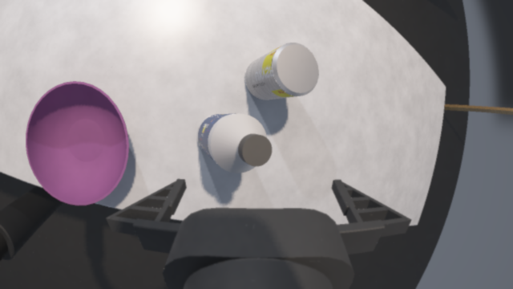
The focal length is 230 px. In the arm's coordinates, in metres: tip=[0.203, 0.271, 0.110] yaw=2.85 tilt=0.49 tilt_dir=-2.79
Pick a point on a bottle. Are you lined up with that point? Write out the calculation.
Bottle: pixel (230, 142)
Where the gripper would land: (222, 158)
Offset right in the image ~ 0.005 m
Offset up in the image ~ 0.018 m
Image right, in the arm's axes = (cos(yaw), sin(yaw)) = (cos(2.85), sin(2.85)) = (-0.958, 0.287)
Image up, in the arm's axes = (-sin(yaw), cos(yaw)) = (-0.287, -0.958)
Move = offset right * image right + offset up * image up = 0.005 * (-0.958, 0.287) + 0.018 * (-0.287, -0.958) = (-0.010, -0.016) m
Target = tip + move = (0.203, 0.271) + (-0.010, -0.016) = (0.193, 0.255) m
Distance to move = sqrt((-0.010)**2 + (-0.016)**2) = 0.019 m
Lined up (within 0.02 m)? 0.019 < 0.02, so yes
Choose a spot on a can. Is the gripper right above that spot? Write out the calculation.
Can: pixel (283, 73)
Where the gripper would land: (222, 158)
Offset right in the image ~ 0.083 m
Offset up in the image ~ 0.099 m
Image right, in the arm's axes = (cos(yaw), sin(yaw)) = (cos(2.85), sin(2.85)) = (-0.958, 0.287)
Image up, in the arm's axes = (-sin(yaw), cos(yaw)) = (-0.287, -0.958)
Move = offset right * image right + offset up * image up = 0.083 * (-0.958, 0.287) + 0.099 * (-0.287, -0.958) = (-0.108, -0.071) m
Target = tip + move = (0.203, 0.271) + (-0.108, -0.071) = (0.095, 0.200) m
Distance to move = sqrt((-0.108)**2 + (-0.071)**2) = 0.129 m
Lined up (within 0.02 m)? 0.129 >= 0.02, so no
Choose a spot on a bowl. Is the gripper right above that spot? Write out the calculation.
Bowl: pixel (77, 143)
Where the gripper would land: (222, 158)
Offset right in the image ~ -0.209 m
Offset up in the image ~ 0.010 m
Image right, in the arm's axes = (cos(yaw), sin(yaw)) = (cos(2.85), sin(2.85)) = (-0.958, 0.287)
Image up, in the arm's axes = (-sin(yaw), cos(yaw)) = (-0.287, -0.958)
Move = offset right * image right + offset up * image up = -0.209 * (-0.958, 0.287) + 0.010 * (-0.287, -0.958) = (0.197, -0.070) m
Target = tip + move = (0.203, 0.271) + (0.197, -0.070) = (0.400, 0.201) m
Distance to move = sqrt(0.197**2 + (-0.070)**2) = 0.209 m
Lined up (within 0.02 m)? 0.209 >= 0.02, so no
